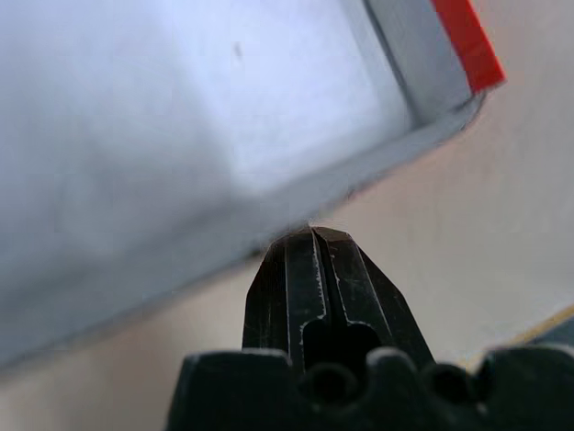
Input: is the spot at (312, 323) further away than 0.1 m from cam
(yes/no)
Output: no
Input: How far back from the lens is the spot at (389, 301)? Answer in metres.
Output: 0.07 m
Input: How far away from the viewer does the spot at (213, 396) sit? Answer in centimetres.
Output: 5 cm
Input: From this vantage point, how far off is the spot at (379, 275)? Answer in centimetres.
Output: 7 cm
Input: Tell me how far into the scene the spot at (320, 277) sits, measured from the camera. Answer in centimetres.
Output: 7 cm
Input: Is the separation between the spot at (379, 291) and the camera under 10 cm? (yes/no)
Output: yes
